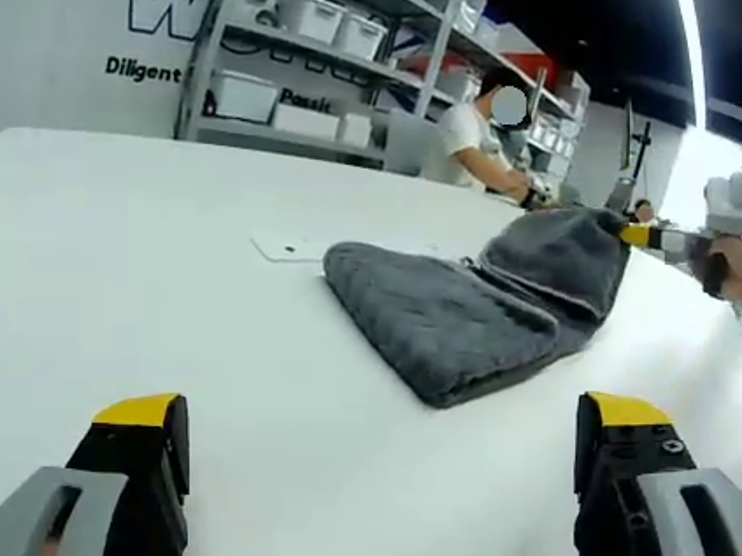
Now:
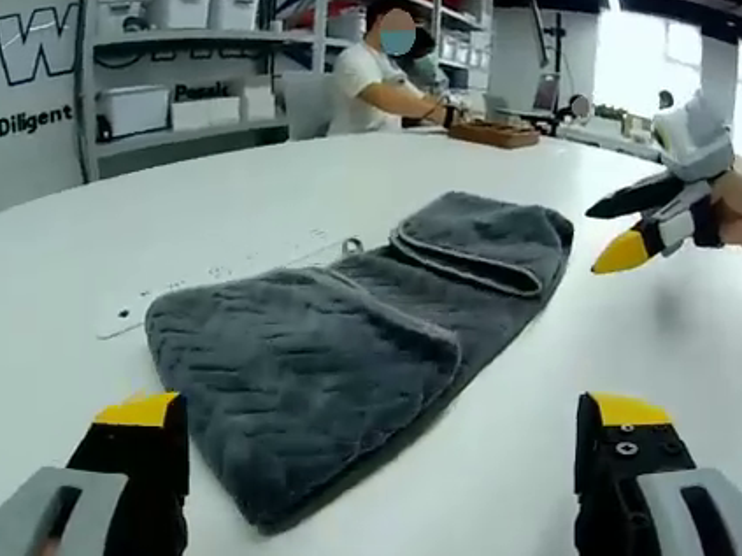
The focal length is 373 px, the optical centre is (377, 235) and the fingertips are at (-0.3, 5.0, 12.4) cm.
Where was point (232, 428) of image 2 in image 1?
[418, 334]
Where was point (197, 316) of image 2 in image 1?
[374, 261]
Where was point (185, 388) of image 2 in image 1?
[371, 305]
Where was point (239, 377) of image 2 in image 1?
[417, 304]
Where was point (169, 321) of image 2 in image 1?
[357, 258]
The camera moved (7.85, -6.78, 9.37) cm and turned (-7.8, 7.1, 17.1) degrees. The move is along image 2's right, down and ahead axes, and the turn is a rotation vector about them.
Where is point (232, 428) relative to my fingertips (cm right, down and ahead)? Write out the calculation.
Same point in image 1: (418, 334)
Lens distortion: too large to triangulate
Estimated depth ≈ 15.2 cm
Right of the camera ≈ -7.0 cm
Down from the camera ≈ 9.3 cm
From the fingertips = (right, down, depth) - fingertips = (-7.0, 9.3, 15.2) - (-0.3, 5.0, 12.4) = (-6.7, 4.3, 2.8) cm
If I closed now, would that point be between the fingertips? no
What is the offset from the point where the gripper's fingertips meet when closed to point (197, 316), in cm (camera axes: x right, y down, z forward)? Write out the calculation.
Same point in image 1: (374, 261)
Lens distortion: too large to triangulate
Estimated depth ≈ 21.9 cm
Right of the camera ≈ -11.8 cm
Down from the camera ≈ 5.3 cm
From the fingertips = (right, down, depth) - fingertips = (-11.8, 5.3, 21.9) - (-0.3, 5.0, 12.4) = (-11.5, 0.3, 9.5) cm
If I closed now, would that point be between the fingertips? no
